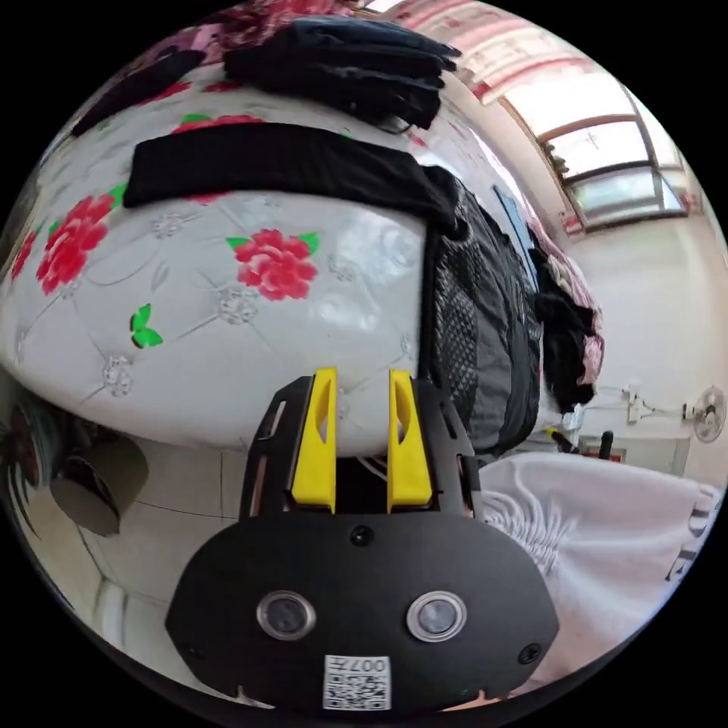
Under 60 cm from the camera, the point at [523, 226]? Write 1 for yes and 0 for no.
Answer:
0
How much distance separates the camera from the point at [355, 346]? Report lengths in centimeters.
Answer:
From the lens, the point at [355, 346] is about 24.4 cm away.
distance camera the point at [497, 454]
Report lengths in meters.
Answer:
The point at [497, 454] has a depth from the camera of 0.486 m.
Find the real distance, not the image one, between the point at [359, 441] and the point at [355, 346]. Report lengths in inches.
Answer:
As the crow flies, the point at [359, 441] to the point at [355, 346] is 4.3 in.
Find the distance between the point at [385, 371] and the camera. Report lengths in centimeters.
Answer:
Along the camera's viewing axis, the point at [385, 371] is 26.4 cm out.
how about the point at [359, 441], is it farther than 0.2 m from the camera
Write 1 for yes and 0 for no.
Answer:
1
